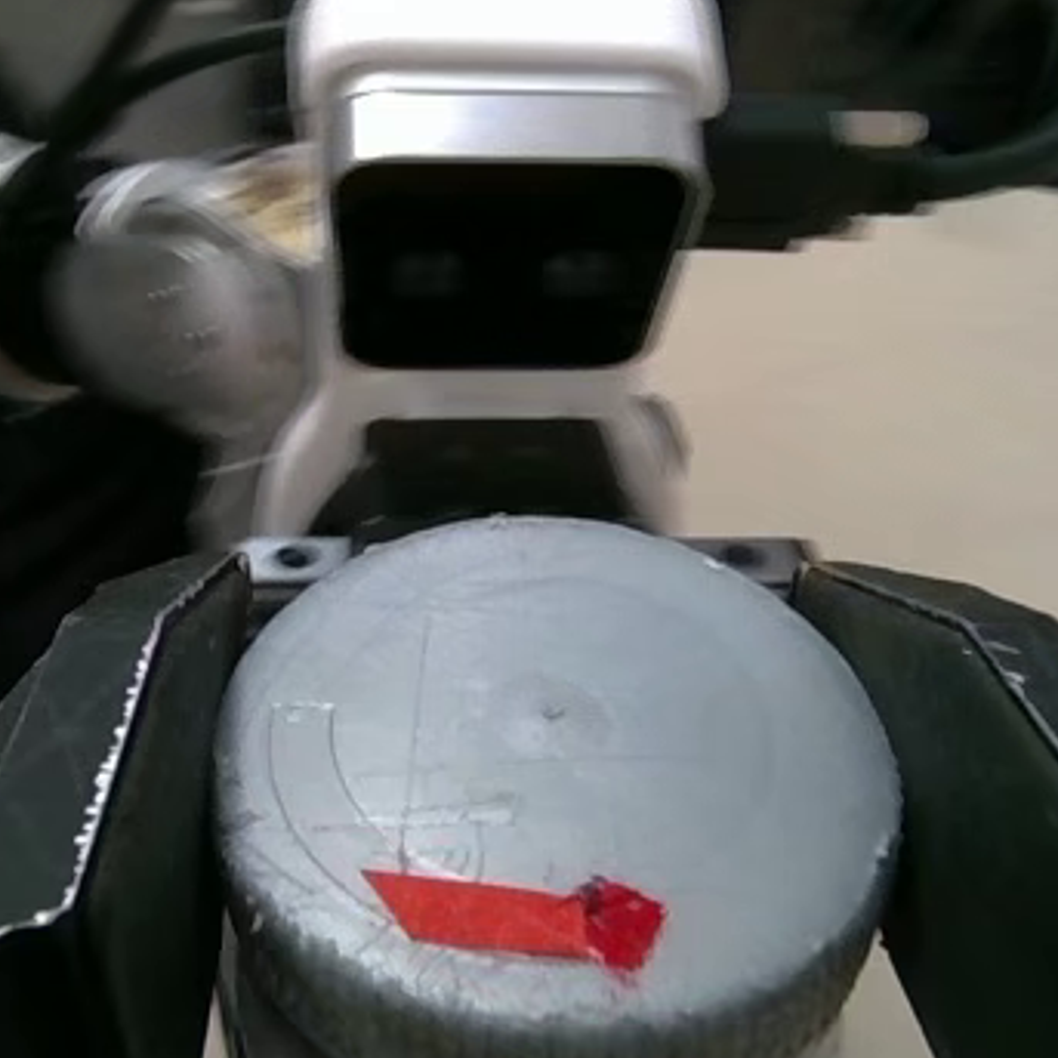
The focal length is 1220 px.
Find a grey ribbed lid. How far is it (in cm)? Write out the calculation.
Pixel: (550, 822)
Opposite edges: (220, 825), (899, 825)
Size in pixels = 899 - 220 = 679 px
Real size ~ 4.3 cm
Distance from the camera = focal length * real size / size in pixels = 1220 * 4.3 / 679 = 7.7 cm
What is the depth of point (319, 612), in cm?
9.1
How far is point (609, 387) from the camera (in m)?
0.160
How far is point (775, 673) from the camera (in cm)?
8.7
